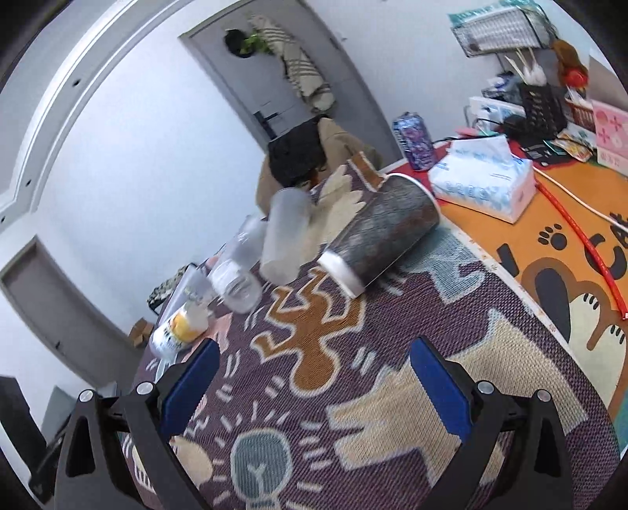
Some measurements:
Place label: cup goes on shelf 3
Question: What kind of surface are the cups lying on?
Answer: They are lying on a table covered with a cloth patterned with cartoon-like animals.

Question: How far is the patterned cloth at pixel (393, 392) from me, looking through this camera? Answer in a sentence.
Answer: The depth of the patterned cloth at pixel (393, 392) is 173 millimetres.

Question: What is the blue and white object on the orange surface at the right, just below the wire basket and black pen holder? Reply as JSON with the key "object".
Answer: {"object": "tissue pack"}

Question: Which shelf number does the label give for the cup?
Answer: Shelf 3

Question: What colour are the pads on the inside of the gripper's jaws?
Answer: The pads are dark blue.

